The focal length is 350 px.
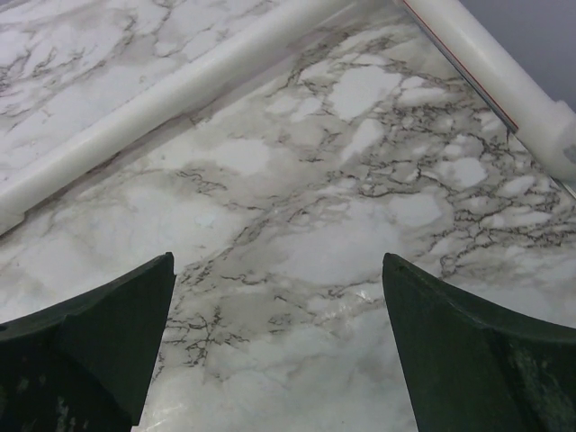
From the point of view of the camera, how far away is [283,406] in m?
0.195

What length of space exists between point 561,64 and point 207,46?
26.4 centimetres

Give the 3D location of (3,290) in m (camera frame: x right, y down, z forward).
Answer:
(-0.200, 0.050, 0.242)

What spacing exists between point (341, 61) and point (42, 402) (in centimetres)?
27.9

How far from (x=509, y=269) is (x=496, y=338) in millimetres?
169

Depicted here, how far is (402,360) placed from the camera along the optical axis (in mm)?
123

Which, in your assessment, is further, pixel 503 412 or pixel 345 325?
pixel 345 325

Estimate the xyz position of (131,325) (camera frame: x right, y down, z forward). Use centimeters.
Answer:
(-5.0, 3.4, 11.0)

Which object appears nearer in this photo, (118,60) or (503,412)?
(503,412)

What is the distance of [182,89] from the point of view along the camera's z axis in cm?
25.6

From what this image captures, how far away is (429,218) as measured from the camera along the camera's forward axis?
22.4 centimetres

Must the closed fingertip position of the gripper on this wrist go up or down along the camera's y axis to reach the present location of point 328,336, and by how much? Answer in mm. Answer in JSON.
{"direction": "down", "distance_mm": 49}

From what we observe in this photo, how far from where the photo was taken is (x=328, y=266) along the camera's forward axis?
22.1 cm

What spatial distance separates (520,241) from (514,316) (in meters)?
0.158

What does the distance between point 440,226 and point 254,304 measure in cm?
12.7

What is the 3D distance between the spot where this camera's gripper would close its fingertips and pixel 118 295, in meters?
0.065

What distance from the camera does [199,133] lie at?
0.270 meters

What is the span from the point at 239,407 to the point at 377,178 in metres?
0.165

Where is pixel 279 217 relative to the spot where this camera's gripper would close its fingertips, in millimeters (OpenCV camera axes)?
(-2, -20, 88)

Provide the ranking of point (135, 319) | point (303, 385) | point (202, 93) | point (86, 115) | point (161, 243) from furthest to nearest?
point (86, 115) > point (202, 93) > point (161, 243) > point (303, 385) > point (135, 319)

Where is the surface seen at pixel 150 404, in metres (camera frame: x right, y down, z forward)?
(-0.082, 0.109, 0.204)

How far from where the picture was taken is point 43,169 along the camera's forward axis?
9.72 inches

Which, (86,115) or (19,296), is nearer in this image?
(19,296)

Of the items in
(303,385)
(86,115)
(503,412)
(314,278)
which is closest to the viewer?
(503,412)

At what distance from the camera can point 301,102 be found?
0.269 m

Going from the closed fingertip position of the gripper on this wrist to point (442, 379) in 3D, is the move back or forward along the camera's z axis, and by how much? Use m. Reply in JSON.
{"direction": "back", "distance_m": 0.060}

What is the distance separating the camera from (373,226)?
227 millimetres
